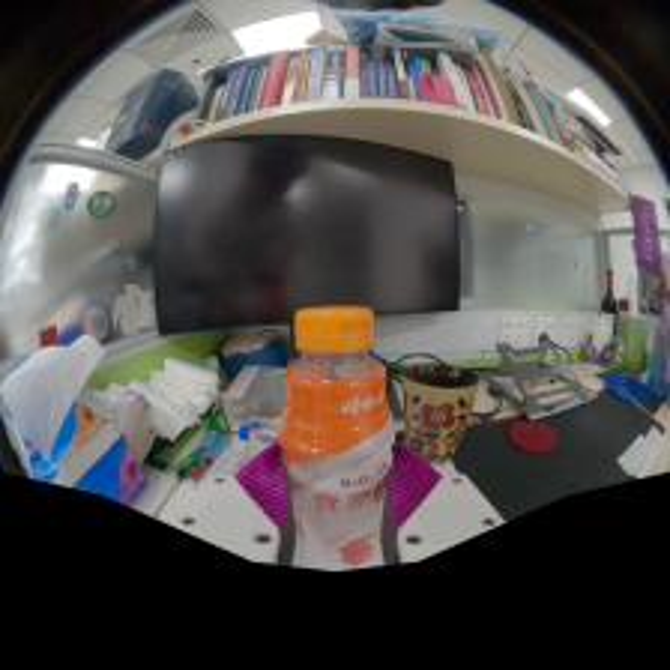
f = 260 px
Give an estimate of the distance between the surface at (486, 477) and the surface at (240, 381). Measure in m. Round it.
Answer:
~0.38 m.
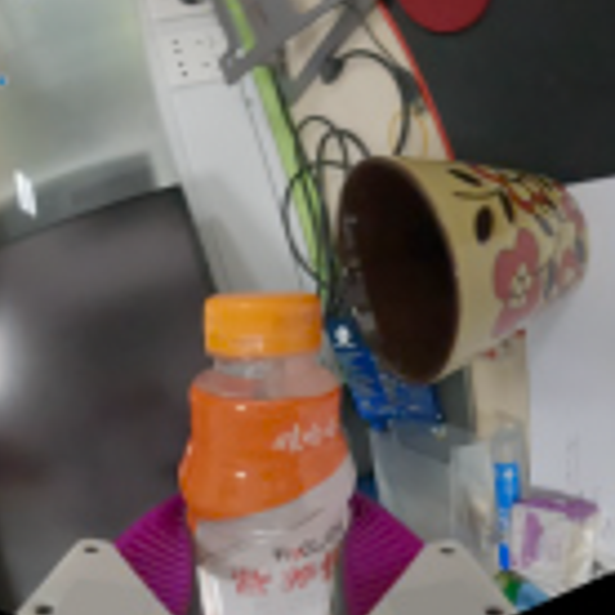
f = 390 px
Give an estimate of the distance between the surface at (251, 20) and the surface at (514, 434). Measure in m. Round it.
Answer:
~0.43 m.
